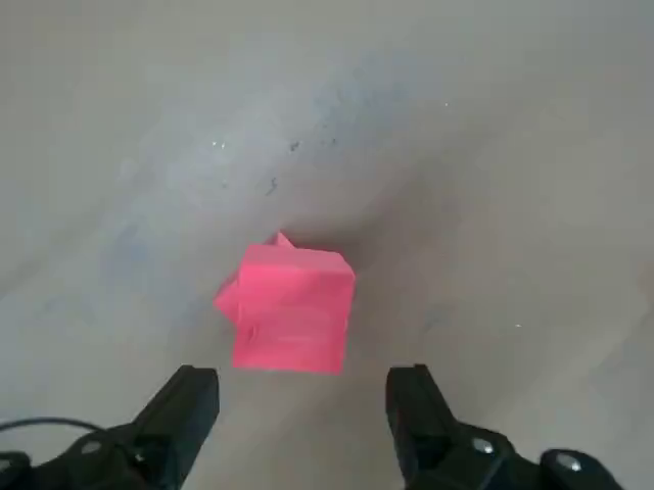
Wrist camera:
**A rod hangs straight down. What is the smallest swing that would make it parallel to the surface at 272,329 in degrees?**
Approximately 88°

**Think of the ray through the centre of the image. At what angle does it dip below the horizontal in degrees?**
Approximately 79°

